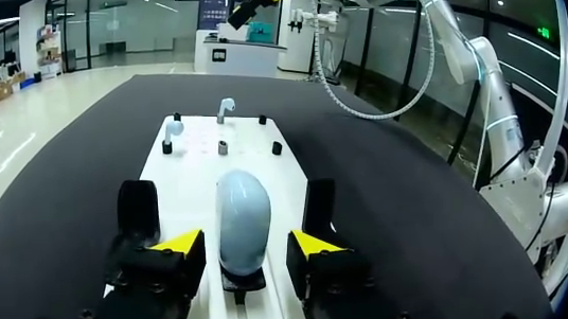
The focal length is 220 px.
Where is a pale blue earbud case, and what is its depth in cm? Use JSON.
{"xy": [242, 219], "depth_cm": 8.6}
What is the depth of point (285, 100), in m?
0.490
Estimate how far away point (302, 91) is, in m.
0.586
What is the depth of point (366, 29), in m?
2.894
